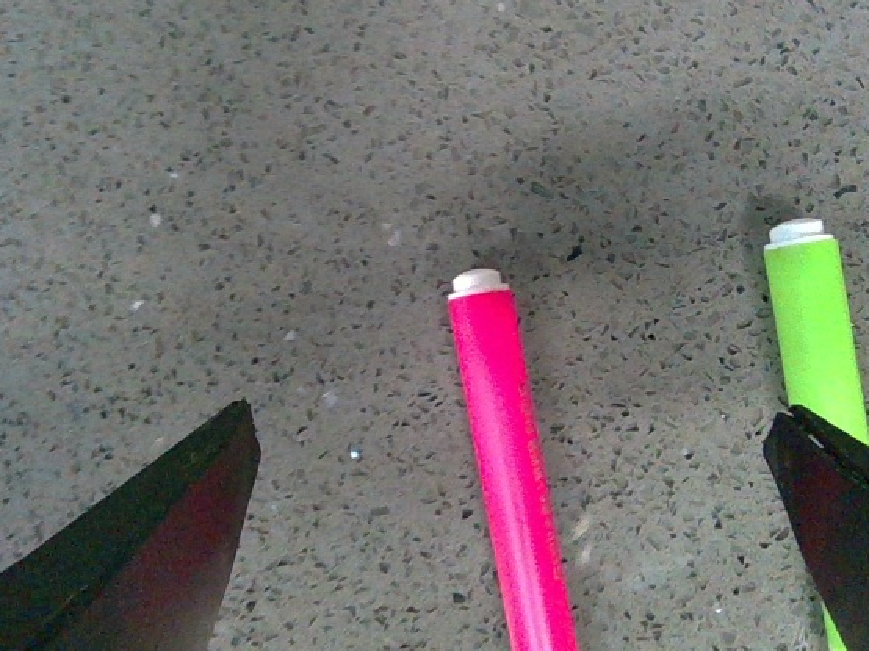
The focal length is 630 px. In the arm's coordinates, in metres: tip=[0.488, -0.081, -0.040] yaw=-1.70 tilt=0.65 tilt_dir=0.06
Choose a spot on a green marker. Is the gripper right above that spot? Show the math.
Green marker: pixel (802, 252)
Going straight down, the gripper lands at: (510, 401)
Gap right in the picture ≈ 0.066 m
Gap up in the picture ≈ 0.036 m
Picture right, in the arm's axes = (cos(yaw), sin(yaw)) = (cos(-1.70), sin(-1.70)) = (-0.129, -0.992)
Picture up, in the arm's axes = (-sin(yaw), cos(yaw)) = (0.992, -0.129)
Move = gap right * picture right + gap up * picture up = 0.066 * (-0.129, -0.992) + 0.036 * (0.992, -0.129) = (0.027, -0.070) m
New position = tip + move = (0.488, -0.081) + (0.027, -0.070) = (0.515, -0.151) m
Length of the move = sqrt(0.027^2 + (-0.070)^2) = 0.075 m
Lined up (within 0.02 m)? 0.075 >= 0.02, so no
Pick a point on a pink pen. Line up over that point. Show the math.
Pink pen: pixel (483, 302)
Going straight down, the gripper lands at: (510, 401)
Gap right in the picture ≈ -0.007 m
Gap up in the picture ≈ 0.023 m
Picture right, in the arm's axes = (cos(yaw), sin(yaw)) = (cos(-1.70), sin(-1.70)) = (-0.129, -0.992)
Picture up, in the arm's axes = (-sin(yaw), cos(yaw)) = (0.992, -0.129)
Move = gap right * picture right + gap up * picture up = -0.007 * (-0.129, -0.992) + 0.023 * (0.992, -0.129) = (0.024, 0.004) m
New position = tip + move = (0.488, -0.081) + (0.024, 0.004) = (0.512, -0.077) m
Length of the move = sqrt(0.024^2 + 0.004^2) = 0.024 m
Lined up to begin with (within 0.02 m)? 0.024 >= 0.02, so no
